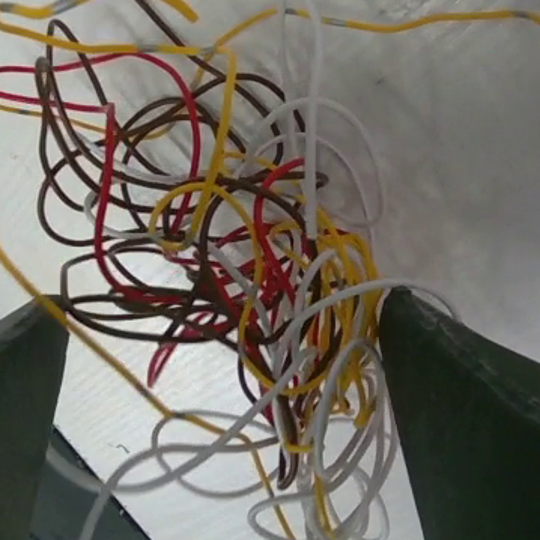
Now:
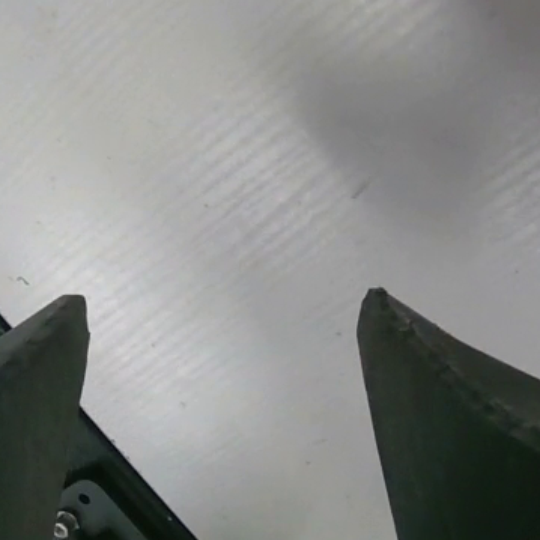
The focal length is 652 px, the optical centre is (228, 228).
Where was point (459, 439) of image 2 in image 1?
on the gripper
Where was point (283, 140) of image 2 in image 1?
hidden
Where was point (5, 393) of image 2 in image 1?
on the gripper
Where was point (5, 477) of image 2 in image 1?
on the gripper
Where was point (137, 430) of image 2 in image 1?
out of view
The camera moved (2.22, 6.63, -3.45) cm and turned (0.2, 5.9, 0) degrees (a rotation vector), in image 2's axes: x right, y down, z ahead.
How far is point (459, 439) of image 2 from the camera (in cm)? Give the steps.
In image 1: it moves with the camera, so can't triangulate
Estimated depth ≈ 8.7 cm
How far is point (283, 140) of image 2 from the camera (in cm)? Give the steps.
In image 1: hidden, so can't triangulate
Estimated depth ≈ 22.9 cm
